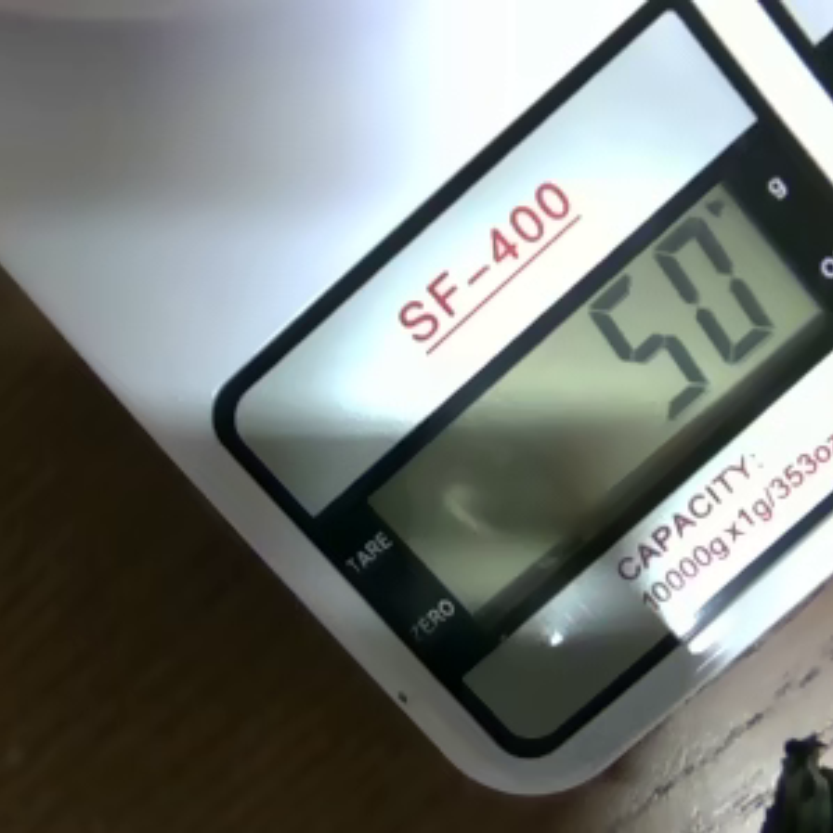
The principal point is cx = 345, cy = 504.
Query: What is the position of the display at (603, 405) in centimeters, measured from the camera along the axes x right, y forward, z up?
Result: (2.8, 10.0, 1.1)
